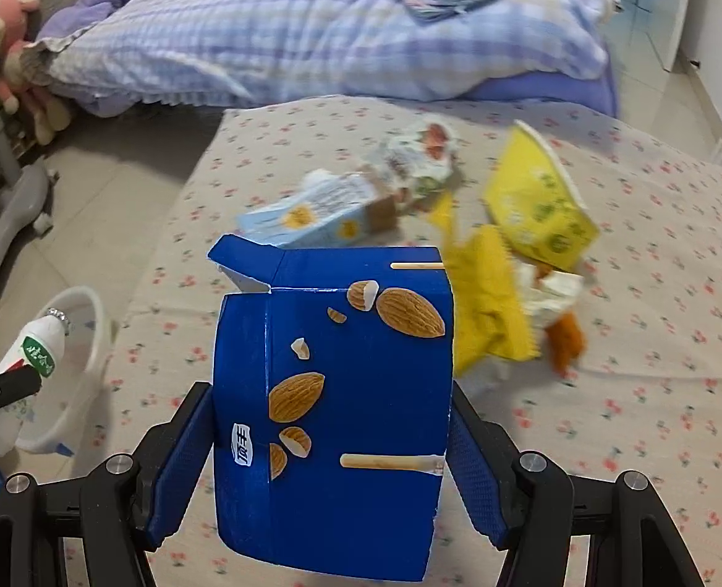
camera to point (363,73) distance pls
Use mm. A rough figure will do. Format: JSON
Answer: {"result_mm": 405}
What is the distance between the camera and point (36,297) (mm)? A rough figure will do. Format: JSON
Answer: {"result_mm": 727}
how much further back is point (138,432) compared to point (502,554)
Use mm. A rough figure will do. Format: JSON
Answer: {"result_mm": 58}
Point (75,327) and point (594,302): which is further from the camera? Format: JSON
Answer: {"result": "point (75,327)"}
From the camera, how far is point (56,117) (mm)? A rough figure will do. Format: JSON
Answer: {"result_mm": 1042}
How far does point (75,327) sit from point (502,554) (mm)? A rough figure will do. Format: JSON
Answer: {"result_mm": 479}
